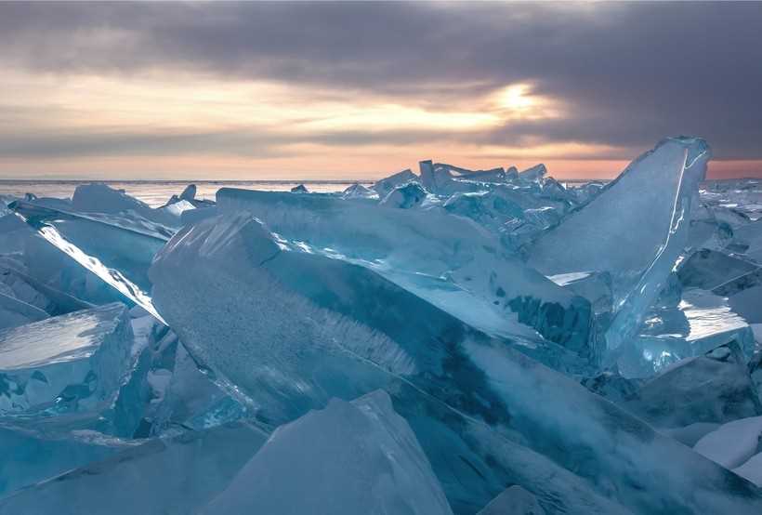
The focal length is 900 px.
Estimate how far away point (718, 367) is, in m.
3.03
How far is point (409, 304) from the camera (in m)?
2.45
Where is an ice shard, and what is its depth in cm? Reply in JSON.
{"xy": [428, 260], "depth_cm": 349.1}
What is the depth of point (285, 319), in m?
2.50
